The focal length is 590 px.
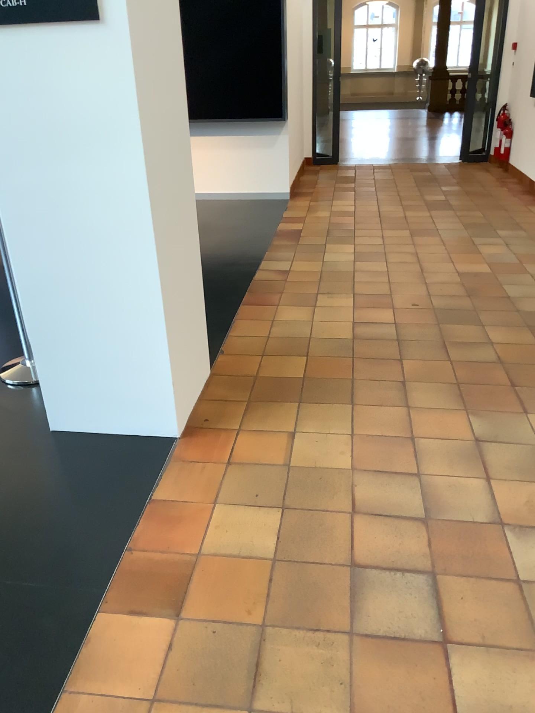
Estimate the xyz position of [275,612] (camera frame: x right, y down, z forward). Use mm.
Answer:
(28, 767, 1721)

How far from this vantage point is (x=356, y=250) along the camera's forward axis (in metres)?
4.93

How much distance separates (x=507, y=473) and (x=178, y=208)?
5.54ft

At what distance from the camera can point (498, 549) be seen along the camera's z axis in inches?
75.6

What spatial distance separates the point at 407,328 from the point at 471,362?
51 cm

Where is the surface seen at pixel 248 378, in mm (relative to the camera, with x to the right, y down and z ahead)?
(-94, 154, 3041)

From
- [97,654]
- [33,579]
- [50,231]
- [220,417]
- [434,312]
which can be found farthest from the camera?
[434,312]

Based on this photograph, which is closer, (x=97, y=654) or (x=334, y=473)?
(x=97, y=654)

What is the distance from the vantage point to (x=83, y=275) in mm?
2275

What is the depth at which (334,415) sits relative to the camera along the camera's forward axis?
106 inches

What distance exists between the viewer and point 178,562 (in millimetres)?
1911

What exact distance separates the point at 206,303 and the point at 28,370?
1215mm

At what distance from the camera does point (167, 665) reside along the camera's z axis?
62.6 inches

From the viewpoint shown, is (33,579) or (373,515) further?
(373,515)

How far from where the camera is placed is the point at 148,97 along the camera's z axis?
79.1 inches

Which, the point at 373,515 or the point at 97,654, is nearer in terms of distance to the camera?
the point at 97,654

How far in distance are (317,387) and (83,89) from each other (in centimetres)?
166

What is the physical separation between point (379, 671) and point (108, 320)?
1.55m

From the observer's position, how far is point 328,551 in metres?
1.93

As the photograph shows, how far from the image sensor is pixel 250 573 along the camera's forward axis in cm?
186

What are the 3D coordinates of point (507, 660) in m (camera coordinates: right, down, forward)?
(0.64, 0.83, 1.57)

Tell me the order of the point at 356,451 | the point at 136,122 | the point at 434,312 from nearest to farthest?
the point at 136,122
the point at 356,451
the point at 434,312

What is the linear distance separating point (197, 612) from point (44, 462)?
1038 mm
